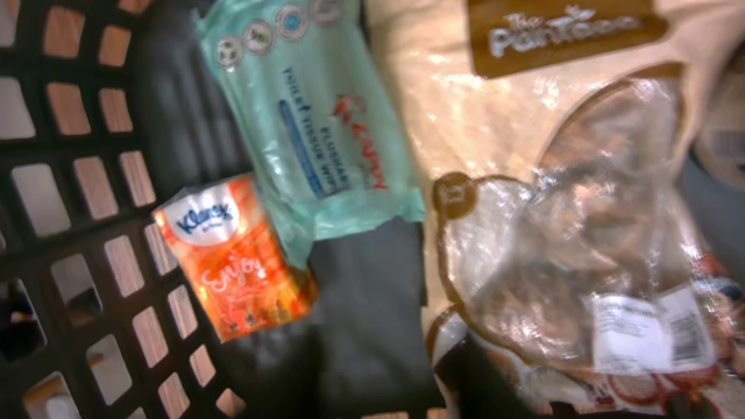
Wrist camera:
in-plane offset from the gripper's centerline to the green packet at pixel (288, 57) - Left by 3.5 centimeters, up by 6.0 centimeters
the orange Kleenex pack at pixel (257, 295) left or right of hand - Left
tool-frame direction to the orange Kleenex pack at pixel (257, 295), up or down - Down
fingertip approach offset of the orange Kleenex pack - 7.6 centimeters
